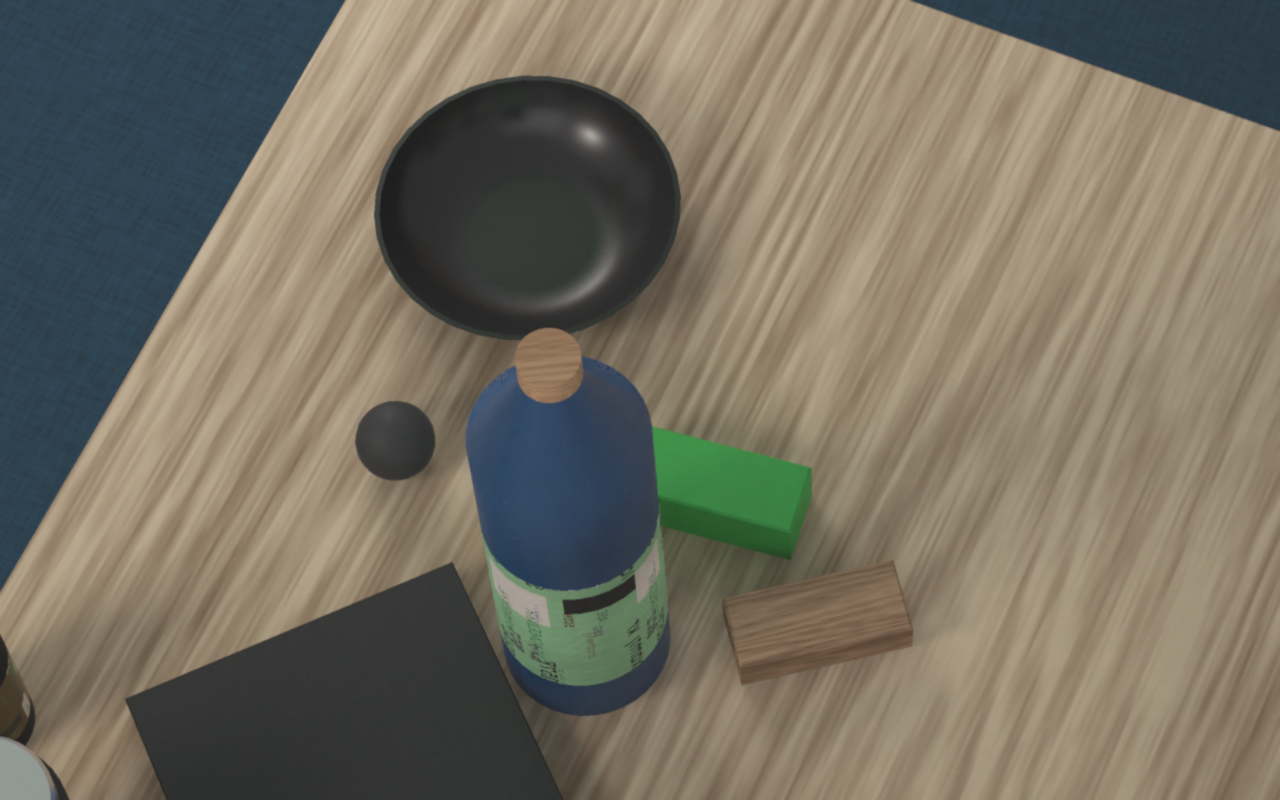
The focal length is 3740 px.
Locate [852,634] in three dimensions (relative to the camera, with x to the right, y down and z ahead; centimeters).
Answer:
(10.9, 12.1, 192.8)

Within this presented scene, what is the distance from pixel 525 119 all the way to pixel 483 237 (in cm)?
7.3

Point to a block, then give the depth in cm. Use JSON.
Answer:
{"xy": [730, 493], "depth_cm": 195.6}

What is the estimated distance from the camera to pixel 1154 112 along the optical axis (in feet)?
6.871

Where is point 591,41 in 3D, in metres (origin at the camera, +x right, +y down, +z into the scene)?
(-0.028, -0.204, 2.132)

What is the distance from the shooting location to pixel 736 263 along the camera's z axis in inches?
81.13

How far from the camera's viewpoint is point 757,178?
2.085 metres

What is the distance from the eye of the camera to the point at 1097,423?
2.005m

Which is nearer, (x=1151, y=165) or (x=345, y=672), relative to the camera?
(x=345, y=672)

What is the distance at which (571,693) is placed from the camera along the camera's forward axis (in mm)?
1915

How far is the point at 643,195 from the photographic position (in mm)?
2065

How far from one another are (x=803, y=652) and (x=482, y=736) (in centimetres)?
17.0

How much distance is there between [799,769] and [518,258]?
0.338 meters

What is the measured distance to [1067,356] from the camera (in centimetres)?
202.5

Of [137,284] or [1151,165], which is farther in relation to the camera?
[137,284]

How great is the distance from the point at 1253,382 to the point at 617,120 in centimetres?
37.7

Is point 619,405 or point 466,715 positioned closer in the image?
point 619,405

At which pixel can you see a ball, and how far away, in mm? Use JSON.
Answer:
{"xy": [395, 440], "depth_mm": 1973}

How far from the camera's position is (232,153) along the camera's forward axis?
290.4 cm
